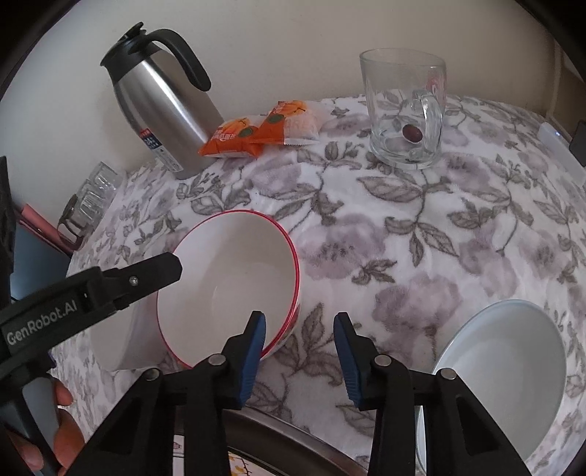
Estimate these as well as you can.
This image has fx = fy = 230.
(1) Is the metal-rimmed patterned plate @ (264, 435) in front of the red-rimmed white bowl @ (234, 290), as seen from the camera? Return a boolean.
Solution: true
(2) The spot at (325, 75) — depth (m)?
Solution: 0.289 meters
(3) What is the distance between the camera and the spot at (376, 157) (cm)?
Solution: 21.7 centimeters
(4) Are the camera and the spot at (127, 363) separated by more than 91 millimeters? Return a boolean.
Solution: true
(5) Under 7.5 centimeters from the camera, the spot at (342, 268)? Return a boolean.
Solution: false
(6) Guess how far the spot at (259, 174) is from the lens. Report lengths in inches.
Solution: 9.7 inches
